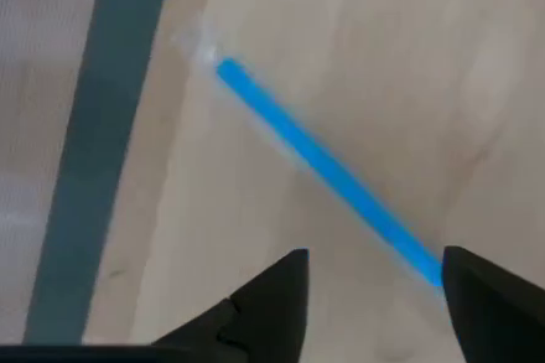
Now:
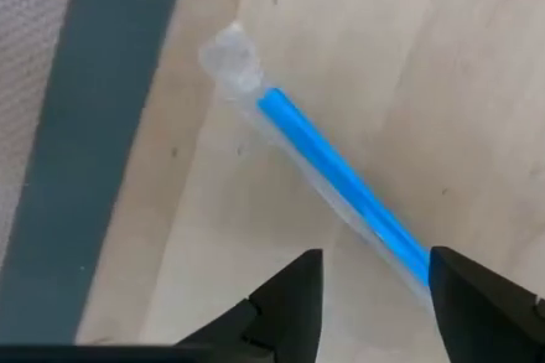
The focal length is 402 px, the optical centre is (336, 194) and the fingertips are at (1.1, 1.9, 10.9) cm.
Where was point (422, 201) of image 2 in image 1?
[359, 147]
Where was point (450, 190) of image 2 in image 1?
[381, 139]
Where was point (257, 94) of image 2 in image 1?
[215, 63]
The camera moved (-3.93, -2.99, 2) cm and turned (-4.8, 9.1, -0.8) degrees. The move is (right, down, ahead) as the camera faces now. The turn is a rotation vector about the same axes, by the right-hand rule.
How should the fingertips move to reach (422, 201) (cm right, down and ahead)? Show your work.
In image 1: (359, 147)
Lens distortion: small
Corrected for the turn = (359, 147) rotated by (4.8, -9.1, 0.8) degrees = (296, 112)
Disparity in x = 296 - 422 = -126 px
Pixels from centre = 296 - 336 = -40 px
Depth = (focal length * move right - pixels from centre * move ahead) / disparity = (402 * (-3.93) - (-40) * 2) / (-126) = (-1579.86 - (-80)) / (-126) = -1499.86 / (-126) = 11.9 cm
Right of the camera = (x - centre x) * depth / focal length = (422 - 336) * 11.9 / 402 = 2.5 cm
Down from the camera = (y - centre y) * depth / focal length = (201 - 194) * 11.9 / 402 = 0.2 cm
From the fingertips = (right, down, depth) - fingertips = (2.5, 0.2, 11.9) - (1.1, 1.9, 10.9) = (1.4, -1.7, 1.0) cm
Between the fingers? no
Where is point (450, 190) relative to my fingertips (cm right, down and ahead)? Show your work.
In image 1: (381, 139)
Lens distortion: small
Corrected for the turn = (381, 139) rotated by (4.8, -9.1, 0.8) degrees = (318, 105)
Disparity in x = 318 - 450 = -132 px
Pixels from centre = 318 - 336 = -18 px
Depth = (focal length * move right - pixels from centre * move ahead) / disparity = (402 * (-3.93) - (-18) * 2) / (-132) = (-1579.86 - (-36)) / (-132) = -1543.86 / (-132) = 11.7 cm
Right of the camera = (x - centre x) * depth / focal length = (450 - 336) * 11.7 / 402 = 3.3 cm
Down from the camera = (y - centre y) * depth / focal length = (190 - 194) * 11.7 / 402 = -0.1 cm
From the fingertips = (right, down, depth) - fingertips = (3.3, -0.1, 11.7) - (1.1, 1.9, 10.9) = (2.2, -2.0, 0.8) cm
Between the fingers? maybe
